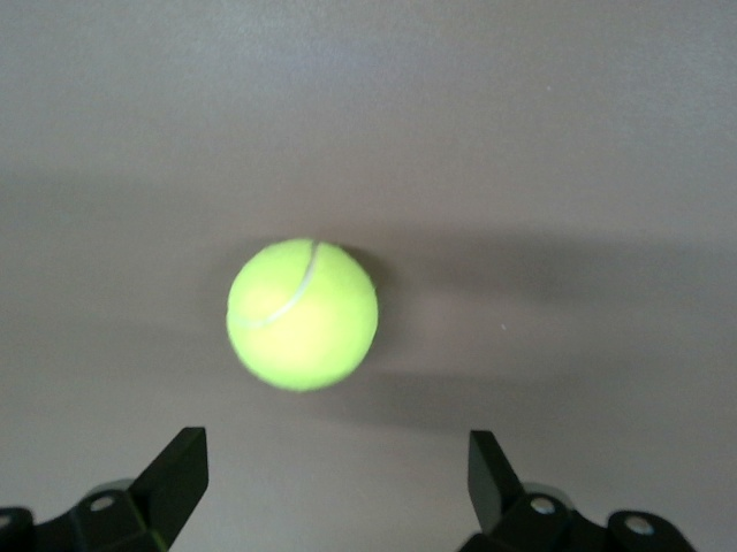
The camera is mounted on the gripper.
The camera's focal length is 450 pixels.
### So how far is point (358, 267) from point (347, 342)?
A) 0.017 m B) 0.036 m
B) 0.036 m

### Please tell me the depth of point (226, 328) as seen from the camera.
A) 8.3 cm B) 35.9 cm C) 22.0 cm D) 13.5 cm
C) 22.0 cm

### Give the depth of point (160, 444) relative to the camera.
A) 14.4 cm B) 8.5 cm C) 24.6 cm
C) 24.6 cm

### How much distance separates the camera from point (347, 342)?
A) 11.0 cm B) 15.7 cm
B) 15.7 cm

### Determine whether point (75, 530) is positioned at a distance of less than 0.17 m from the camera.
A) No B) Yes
B) Yes

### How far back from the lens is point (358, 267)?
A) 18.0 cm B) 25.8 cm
A) 18.0 cm

